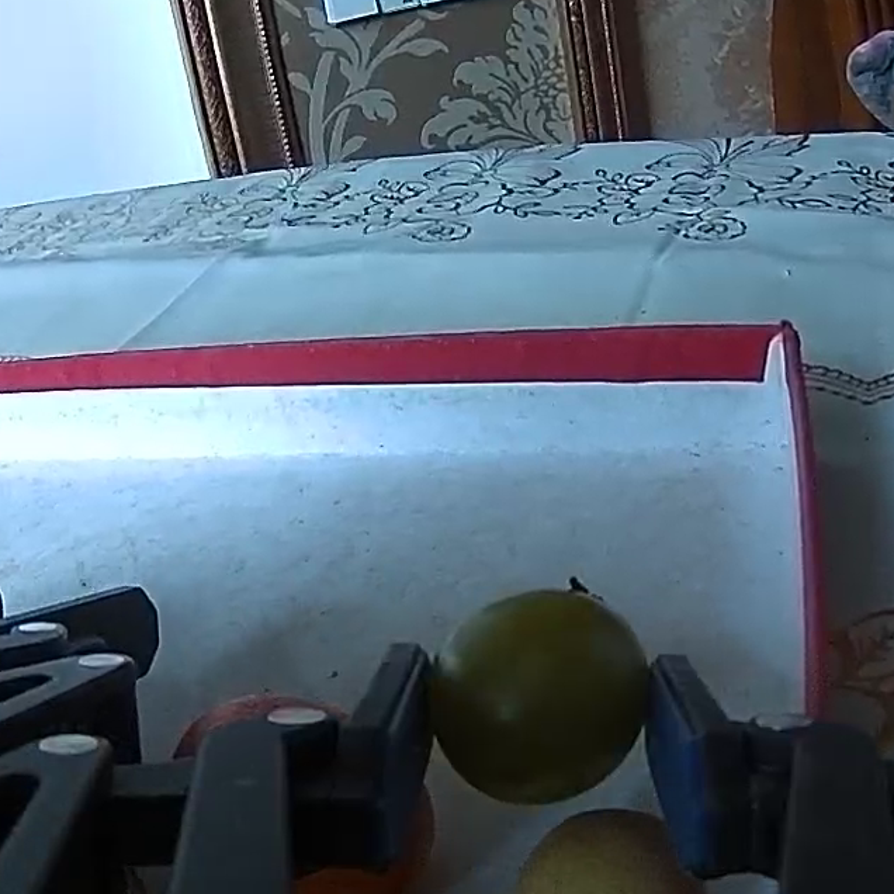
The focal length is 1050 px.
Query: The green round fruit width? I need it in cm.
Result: ~3.0 centimeters
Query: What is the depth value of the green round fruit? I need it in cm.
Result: ~12.9 centimeters
